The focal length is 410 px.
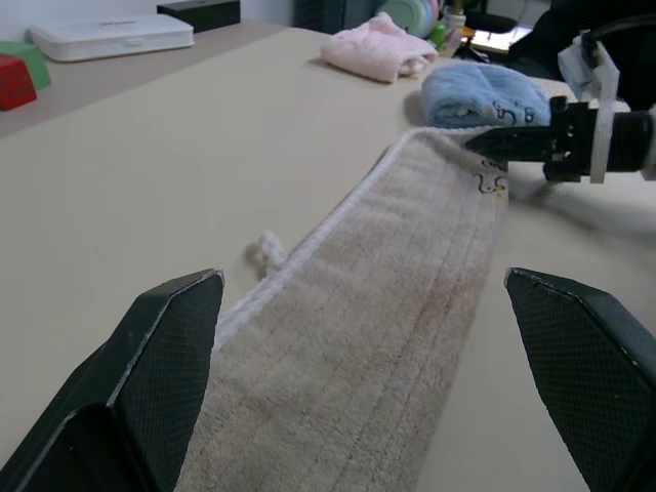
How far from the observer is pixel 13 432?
155 millimetres

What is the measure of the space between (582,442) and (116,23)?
683mm

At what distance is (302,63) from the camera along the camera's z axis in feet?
1.93

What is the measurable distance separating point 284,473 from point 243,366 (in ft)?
0.16

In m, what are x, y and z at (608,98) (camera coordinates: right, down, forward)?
(0.208, -0.110, 0.295)

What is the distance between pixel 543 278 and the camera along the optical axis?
0.09 m

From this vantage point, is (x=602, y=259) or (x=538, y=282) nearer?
(x=538, y=282)

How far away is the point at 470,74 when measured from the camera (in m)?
0.46

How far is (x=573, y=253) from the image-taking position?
285 mm

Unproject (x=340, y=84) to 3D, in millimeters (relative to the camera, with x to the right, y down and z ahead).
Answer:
(17, -215, 530)

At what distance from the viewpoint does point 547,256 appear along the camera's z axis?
27.8 centimetres

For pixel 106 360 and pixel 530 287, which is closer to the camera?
pixel 106 360

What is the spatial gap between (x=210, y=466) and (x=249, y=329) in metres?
0.07

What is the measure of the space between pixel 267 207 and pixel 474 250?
5.72 inches

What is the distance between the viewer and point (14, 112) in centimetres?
38.2

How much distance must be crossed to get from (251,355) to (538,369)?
0.13 metres

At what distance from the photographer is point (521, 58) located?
86.4 cm

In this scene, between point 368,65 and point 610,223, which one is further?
point 368,65

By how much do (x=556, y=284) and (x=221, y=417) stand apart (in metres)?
0.13

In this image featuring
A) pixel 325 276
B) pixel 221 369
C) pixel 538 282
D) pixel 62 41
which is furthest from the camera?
pixel 62 41

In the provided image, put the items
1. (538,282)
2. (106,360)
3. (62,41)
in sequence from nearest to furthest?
(106,360) → (538,282) → (62,41)

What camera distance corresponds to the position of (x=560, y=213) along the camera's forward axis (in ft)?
1.06

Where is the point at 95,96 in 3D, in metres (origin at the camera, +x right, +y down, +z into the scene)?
(-0.247, -0.161, 0.426)
